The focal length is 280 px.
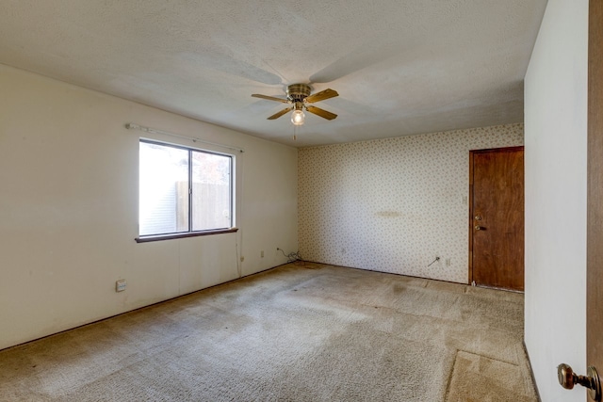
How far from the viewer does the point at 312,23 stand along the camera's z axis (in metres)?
1.81

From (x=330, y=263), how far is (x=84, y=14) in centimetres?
512

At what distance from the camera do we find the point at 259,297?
150 inches

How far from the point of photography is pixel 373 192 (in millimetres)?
5316

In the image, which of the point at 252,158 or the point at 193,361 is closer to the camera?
the point at 193,361

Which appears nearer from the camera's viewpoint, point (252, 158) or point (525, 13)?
point (525, 13)

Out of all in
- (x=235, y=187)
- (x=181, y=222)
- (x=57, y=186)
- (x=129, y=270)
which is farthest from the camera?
(x=235, y=187)

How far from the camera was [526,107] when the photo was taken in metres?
2.53

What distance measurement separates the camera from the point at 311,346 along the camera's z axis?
256cm

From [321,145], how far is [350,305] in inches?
133

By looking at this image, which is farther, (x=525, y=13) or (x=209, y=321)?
(x=209, y=321)

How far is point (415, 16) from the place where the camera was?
1.75 m

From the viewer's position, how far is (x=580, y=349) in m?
1.04

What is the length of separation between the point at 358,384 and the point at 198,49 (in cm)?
273

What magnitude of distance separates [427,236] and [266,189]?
297 centimetres

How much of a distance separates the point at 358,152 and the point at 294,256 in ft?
8.40

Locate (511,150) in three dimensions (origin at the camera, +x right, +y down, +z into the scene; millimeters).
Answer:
(3105, -754, 4211)

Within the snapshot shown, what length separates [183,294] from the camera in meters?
3.88

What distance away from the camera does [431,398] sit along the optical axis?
190cm

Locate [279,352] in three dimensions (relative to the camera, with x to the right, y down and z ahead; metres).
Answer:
(-0.19, 1.31, 2.46)

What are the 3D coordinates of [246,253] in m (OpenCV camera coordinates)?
(-0.95, 0.91, 4.90)

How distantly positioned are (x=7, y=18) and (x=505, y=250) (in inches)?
228

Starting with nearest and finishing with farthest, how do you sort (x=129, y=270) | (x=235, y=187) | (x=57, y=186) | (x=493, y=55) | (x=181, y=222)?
(x=493, y=55)
(x=57, y=186)
(x=129, y=270)
(x=181, y=222)
(x=235, y=187)
